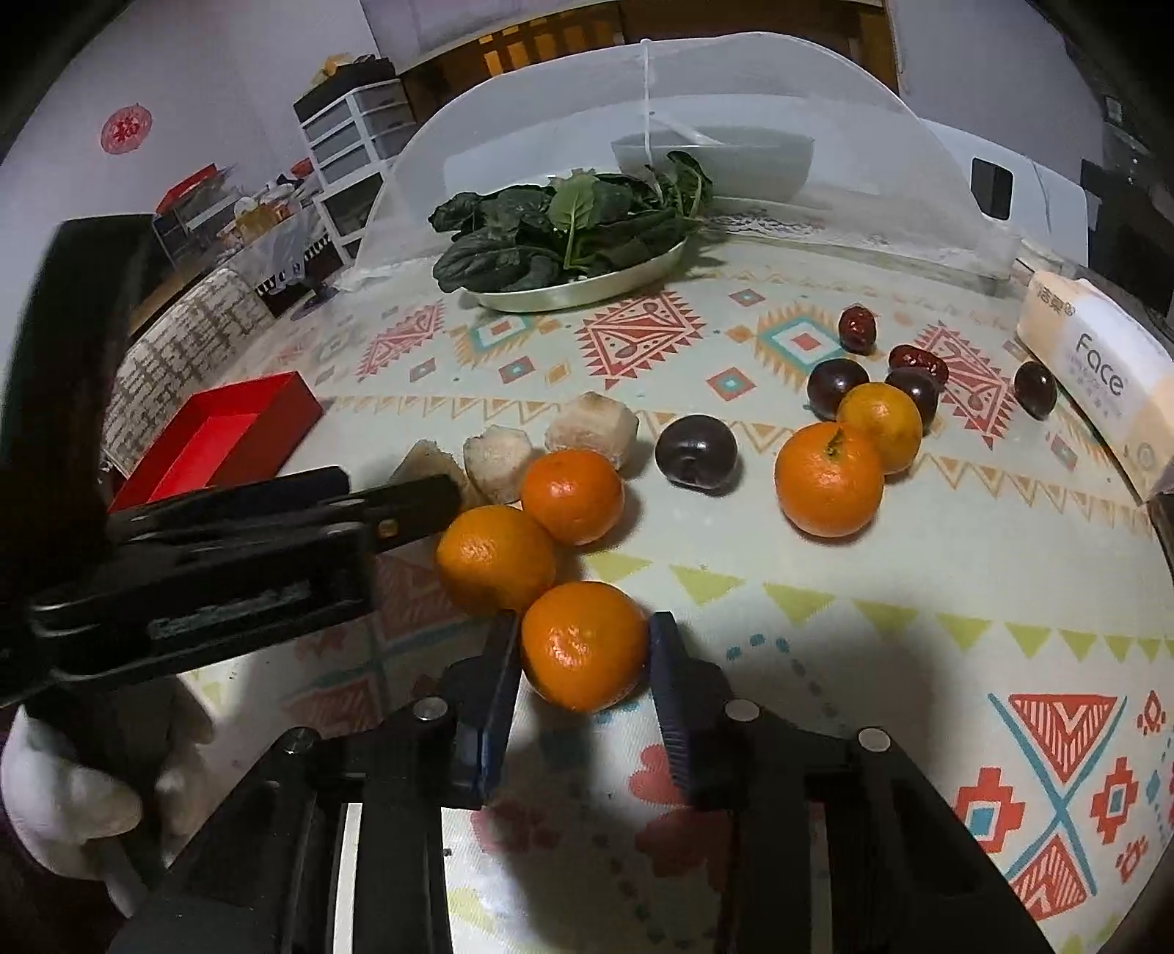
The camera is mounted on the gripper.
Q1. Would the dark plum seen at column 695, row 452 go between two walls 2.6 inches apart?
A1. Yes

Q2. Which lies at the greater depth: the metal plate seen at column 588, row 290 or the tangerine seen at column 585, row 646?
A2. metal plate

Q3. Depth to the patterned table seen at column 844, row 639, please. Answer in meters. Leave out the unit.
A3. 0.113

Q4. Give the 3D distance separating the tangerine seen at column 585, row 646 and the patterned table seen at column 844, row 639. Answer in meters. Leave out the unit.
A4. 0.078

